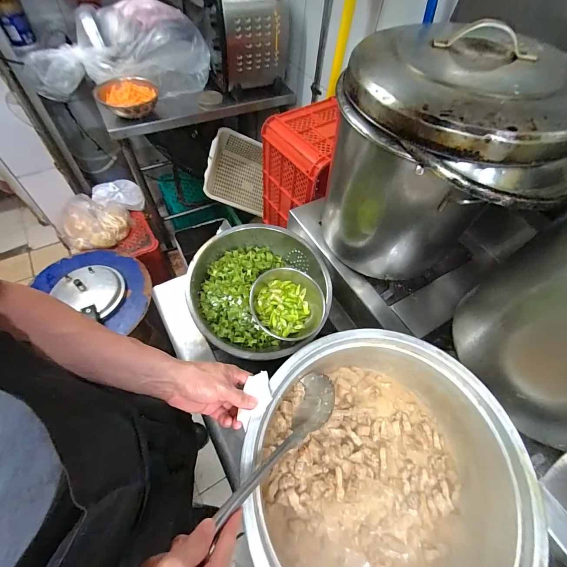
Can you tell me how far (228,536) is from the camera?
34.2 cm

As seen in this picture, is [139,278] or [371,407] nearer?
[371,407]

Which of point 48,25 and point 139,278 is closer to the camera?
point 139,278

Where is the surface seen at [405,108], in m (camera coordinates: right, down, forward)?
(0.167, -0.239, 0.411)

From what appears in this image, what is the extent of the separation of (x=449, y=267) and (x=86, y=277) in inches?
48.16

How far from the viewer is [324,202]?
0.868 metres

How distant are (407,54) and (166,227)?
143.8 cm

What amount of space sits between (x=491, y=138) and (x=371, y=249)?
38.4 cm

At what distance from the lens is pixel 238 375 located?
49.4 centimetres

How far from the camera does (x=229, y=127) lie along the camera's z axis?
4.457 feet

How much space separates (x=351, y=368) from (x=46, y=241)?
76.64 inches

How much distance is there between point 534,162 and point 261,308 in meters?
0.535

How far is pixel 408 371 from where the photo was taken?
61.3 cm

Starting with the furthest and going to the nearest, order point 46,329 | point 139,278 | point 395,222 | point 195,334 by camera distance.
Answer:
1. point 139,278
2. point 195,334
3. point 395,222
4. point 46,329

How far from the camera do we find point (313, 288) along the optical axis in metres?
0.756

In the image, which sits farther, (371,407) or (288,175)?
(288,175)

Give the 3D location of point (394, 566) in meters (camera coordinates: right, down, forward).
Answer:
(0.185, 0.472, 0.502)

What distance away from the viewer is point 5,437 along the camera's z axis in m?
0.230

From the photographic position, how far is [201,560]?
304 mm

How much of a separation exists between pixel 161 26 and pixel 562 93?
4.272 ft

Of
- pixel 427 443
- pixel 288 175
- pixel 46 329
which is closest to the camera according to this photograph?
pixel 46 329

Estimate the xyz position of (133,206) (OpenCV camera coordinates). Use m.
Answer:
(-0.763, -0.392, 1.530)

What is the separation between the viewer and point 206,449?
4.148ft
